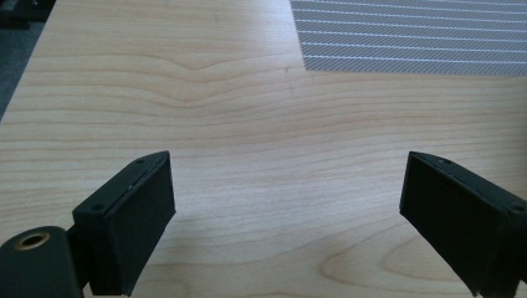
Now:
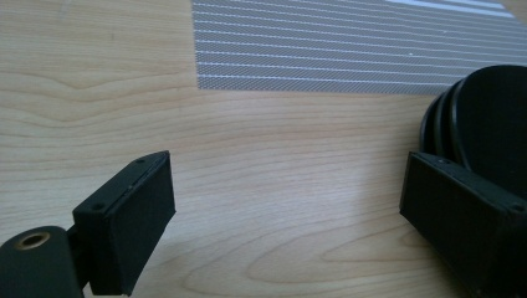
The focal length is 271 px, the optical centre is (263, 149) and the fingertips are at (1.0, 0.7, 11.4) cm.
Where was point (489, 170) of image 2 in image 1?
out of view
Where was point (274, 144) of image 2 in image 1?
[392, 129]
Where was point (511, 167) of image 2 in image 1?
out of view
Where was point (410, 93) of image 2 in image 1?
out of view
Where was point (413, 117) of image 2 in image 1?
out of view
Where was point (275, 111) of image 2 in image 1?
[387, 94]
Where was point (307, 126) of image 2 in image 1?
[424, 110]
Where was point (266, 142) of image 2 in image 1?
[383, 127]
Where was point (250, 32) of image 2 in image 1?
[350, 10]
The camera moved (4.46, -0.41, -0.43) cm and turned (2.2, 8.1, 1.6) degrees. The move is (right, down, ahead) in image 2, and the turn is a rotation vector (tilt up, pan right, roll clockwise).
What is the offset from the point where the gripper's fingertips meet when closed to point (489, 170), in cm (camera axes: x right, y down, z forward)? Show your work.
In image 1: out of view, so can't triangulate
Depth ~ 13.5 cm
Right of the camera ~ 11.4 cm
Down from the camera ~ 1.1 cm
Offset = (right, down, depth) - fingertips = (11.4, 1.1, 13.5) - (1.0, 0.7, 11.4) = (10.4, 0.4, 2.1) cm
Between the fingers? no
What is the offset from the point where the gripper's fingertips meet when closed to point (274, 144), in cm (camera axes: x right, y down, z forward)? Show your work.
In image 1: (392, 129)
Lens distortion: small
Without the rotation = (392, 129) rotated by (-2.2, -8.1, -1.6) degrees = (347, 137)
Shift in x = 347 - 274 = 73 px
Pixels from centre = 347 - 263 = 84 px
Depth = (focal length * move right - pixels from centre * move ahead) / shift = (271 * 4.46 - 84 * (-0.43)) / 73 = (1208.66 - (-36.12)) / 73 = 1244.78 / 73 = 17.1 cm
Right of the camera = (x - centre x) * depth / focal length = (274 - 263) * 17.1 / 271 = 0.7 cm
Down from the camera = (y - centre y) * depth / focal length = (144 - 149) * 17.1 / 271 = -0.3 cm
Offset = (right, down, depth) - fingertips = (0.7, -0.3, 17.1) - (1.0, 0.7, 11.4) = (-0.3, -1.0, 5.7) cm
Between the fingers? no
